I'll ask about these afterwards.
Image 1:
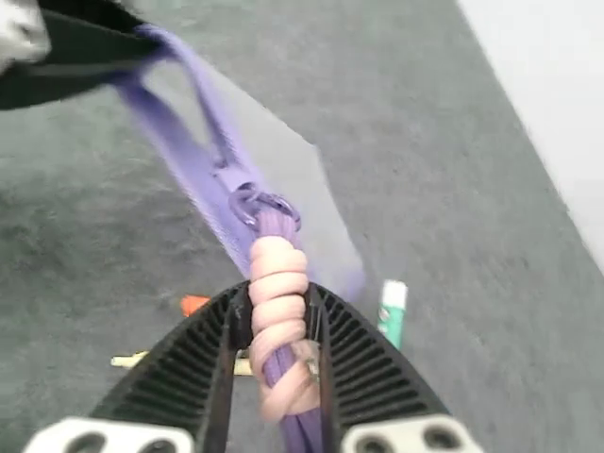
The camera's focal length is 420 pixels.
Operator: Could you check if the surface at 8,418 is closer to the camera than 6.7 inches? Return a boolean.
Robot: False
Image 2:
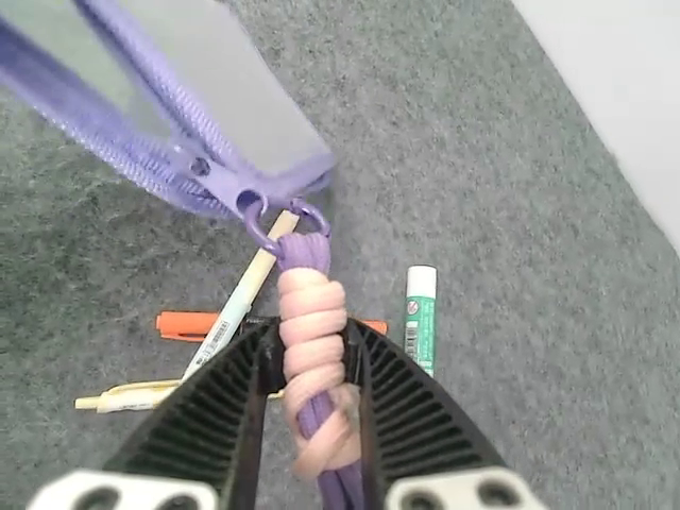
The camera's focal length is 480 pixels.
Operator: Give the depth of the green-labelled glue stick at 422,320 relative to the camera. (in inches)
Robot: ~12.3 inches.
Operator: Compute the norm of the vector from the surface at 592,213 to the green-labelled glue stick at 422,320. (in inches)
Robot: ~8.5 inches.
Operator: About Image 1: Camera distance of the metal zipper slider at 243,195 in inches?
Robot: ~6.2 inches.
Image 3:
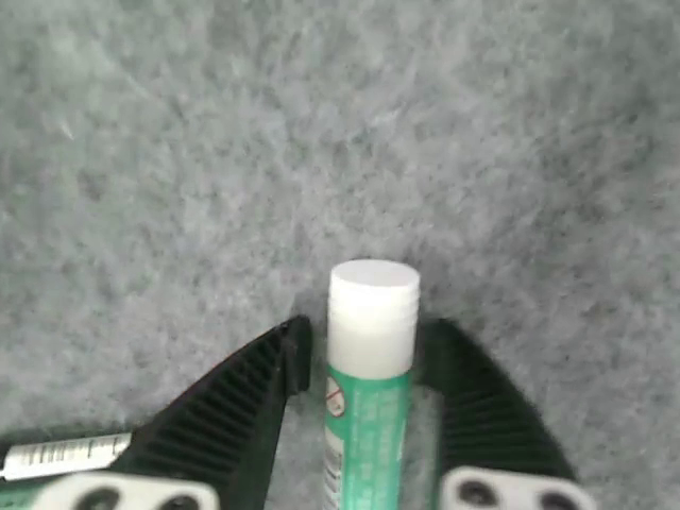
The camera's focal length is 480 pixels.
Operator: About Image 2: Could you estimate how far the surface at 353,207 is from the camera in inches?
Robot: ~13.1 inches.
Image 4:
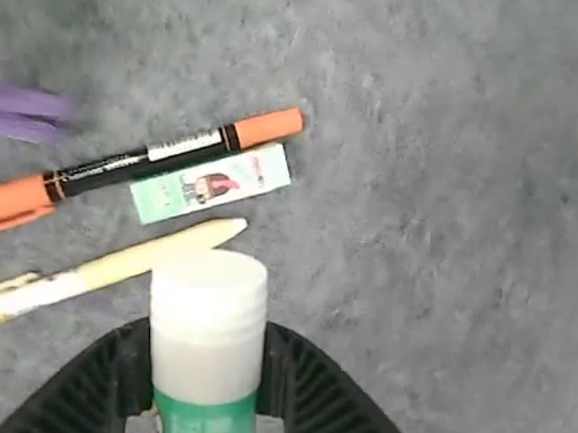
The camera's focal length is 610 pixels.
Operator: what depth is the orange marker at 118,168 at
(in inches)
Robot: ~8.9 inches.
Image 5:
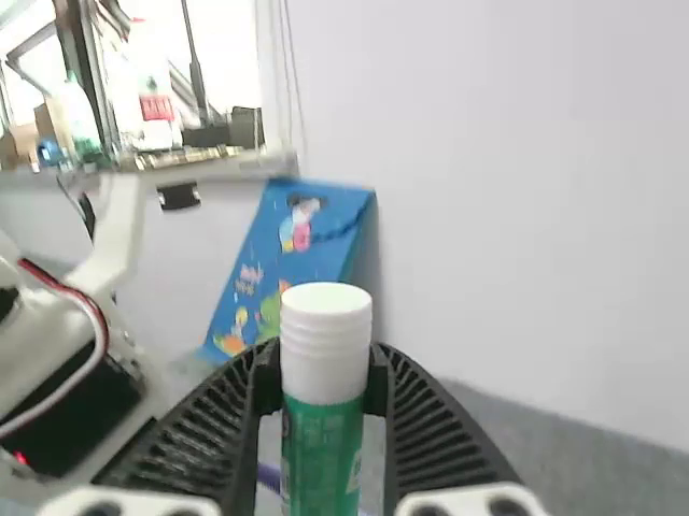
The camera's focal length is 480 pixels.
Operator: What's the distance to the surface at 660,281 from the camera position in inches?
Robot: ~16.1 inches.
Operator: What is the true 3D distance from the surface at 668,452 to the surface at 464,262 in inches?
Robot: ~9.8 inches.
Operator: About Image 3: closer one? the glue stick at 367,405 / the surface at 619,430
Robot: The glue stick at 367,405.
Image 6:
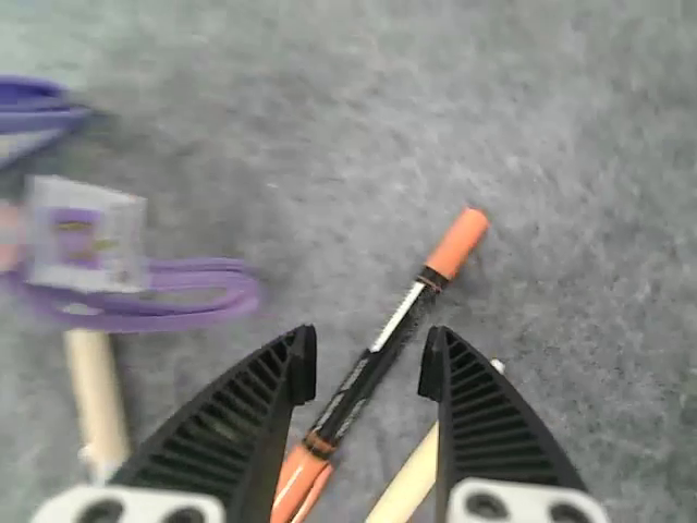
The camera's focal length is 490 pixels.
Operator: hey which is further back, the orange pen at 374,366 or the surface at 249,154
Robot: The surface at 249,154.
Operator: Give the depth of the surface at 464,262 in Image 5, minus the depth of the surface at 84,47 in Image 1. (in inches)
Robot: 15.4 inches.
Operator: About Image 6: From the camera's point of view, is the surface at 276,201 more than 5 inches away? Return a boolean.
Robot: True
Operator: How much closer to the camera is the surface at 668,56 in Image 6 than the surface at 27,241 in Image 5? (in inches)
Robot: 56.2 inches.
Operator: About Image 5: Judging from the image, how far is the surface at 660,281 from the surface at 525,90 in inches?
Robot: ~8.1 inches.
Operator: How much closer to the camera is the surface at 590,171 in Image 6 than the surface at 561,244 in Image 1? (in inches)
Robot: 11.3 inches.
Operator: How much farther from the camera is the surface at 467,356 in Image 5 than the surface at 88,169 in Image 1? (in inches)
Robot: 9.9 inches.
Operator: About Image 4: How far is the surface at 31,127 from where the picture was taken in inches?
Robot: ~8.6 inches.
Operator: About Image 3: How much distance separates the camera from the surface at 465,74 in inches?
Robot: ~4.2 inches.
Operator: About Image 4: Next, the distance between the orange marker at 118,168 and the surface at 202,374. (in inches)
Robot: ~5.2 inches.
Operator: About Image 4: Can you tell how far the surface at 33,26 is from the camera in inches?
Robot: ~8.7 inches.
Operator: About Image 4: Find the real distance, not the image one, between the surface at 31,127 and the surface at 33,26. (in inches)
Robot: ~1.5 inches.
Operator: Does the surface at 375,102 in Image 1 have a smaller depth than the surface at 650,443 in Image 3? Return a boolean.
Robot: False
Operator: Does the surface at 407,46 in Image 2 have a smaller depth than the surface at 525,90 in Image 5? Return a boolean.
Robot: True
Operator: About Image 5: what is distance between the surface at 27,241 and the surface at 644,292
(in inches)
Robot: ~70.2 inches.
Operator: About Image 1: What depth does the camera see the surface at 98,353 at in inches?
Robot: ~10.8 inches.
